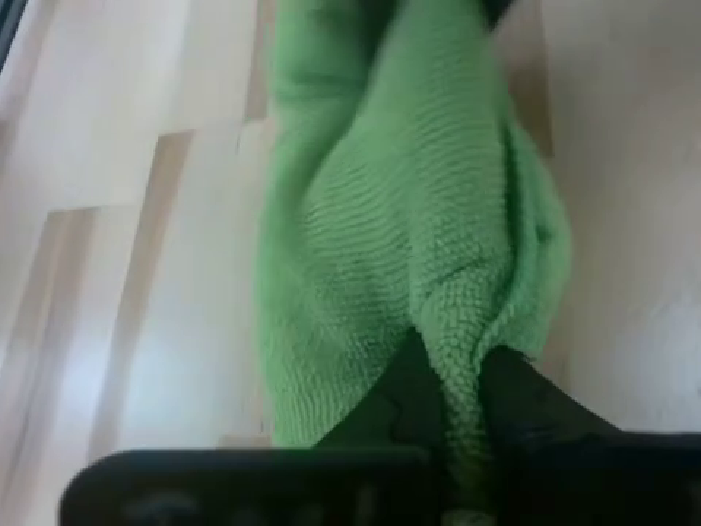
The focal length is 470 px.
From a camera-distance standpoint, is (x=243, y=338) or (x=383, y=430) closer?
(x=383, y=430)

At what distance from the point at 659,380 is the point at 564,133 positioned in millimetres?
65

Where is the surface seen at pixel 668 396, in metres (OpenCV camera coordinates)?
(0.067, 0.028, 0.093)

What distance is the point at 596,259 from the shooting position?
0.108 m

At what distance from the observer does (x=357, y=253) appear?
0.115 metres

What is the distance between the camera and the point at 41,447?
0.145m

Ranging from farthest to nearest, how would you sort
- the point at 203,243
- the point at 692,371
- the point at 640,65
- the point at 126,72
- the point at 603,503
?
1. the point at 126,72
2. the point at 203,243
3. the point at 640,65
4. the point at 692,371
5. the point at 603,503

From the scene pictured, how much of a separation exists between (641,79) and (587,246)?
1.93 inches

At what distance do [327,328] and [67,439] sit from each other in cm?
8.9

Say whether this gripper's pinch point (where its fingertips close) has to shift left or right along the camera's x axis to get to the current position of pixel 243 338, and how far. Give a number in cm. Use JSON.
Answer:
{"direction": "left", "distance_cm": 5.0}

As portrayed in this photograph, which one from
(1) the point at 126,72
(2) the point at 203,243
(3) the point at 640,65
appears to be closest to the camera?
(3) the point at 640,65

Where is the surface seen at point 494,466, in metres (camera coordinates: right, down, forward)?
(0.023, 0.033, 0.074)

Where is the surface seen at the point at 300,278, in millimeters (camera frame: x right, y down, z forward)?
(-12, 4, 119)

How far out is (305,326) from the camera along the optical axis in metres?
0.115

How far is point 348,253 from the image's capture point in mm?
116

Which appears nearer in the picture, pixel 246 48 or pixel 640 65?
pixel 640 65

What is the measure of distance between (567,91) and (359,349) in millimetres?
89

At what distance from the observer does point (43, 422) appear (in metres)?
0.148

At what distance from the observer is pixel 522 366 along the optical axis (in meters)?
0.082

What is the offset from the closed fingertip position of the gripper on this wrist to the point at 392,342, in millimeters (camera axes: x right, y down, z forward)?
(-11, -1, 0)

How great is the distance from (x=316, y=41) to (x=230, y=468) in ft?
0.437

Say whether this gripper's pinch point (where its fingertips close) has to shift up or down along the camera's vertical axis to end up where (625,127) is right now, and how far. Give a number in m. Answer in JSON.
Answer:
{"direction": "up", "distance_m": 0.054}

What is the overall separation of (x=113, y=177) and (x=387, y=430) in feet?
0.494

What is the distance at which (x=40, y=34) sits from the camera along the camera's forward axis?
0.720ft

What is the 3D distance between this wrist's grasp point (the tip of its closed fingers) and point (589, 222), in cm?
4.8

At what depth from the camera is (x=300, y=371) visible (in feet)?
0.369
